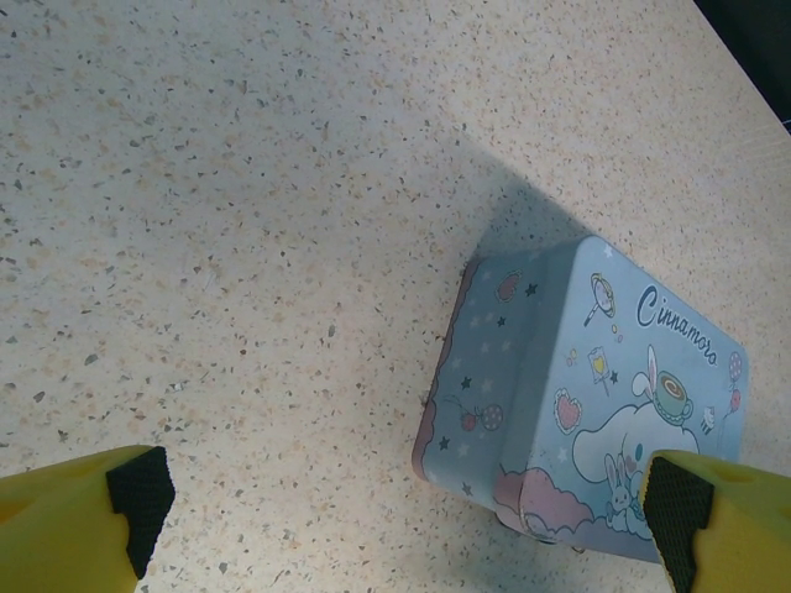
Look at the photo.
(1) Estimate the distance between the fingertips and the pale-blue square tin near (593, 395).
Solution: 14.1 cm
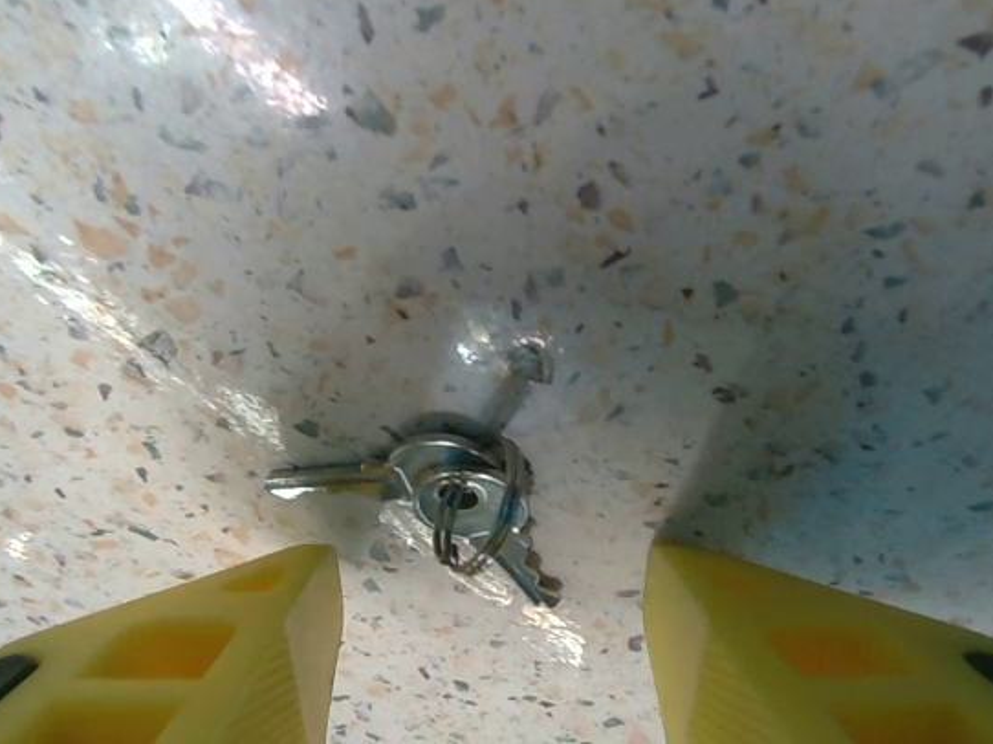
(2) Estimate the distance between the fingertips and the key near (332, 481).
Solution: 2.5 cm
